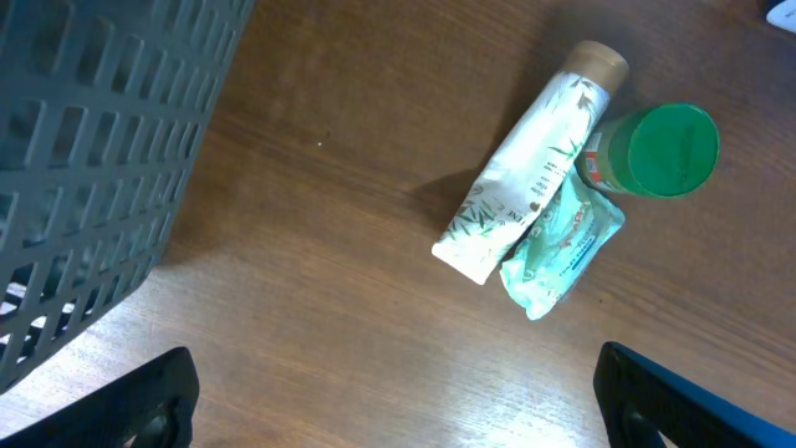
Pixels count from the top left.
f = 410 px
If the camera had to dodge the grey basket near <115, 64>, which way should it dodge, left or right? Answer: right
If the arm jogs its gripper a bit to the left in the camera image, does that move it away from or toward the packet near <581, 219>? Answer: away from
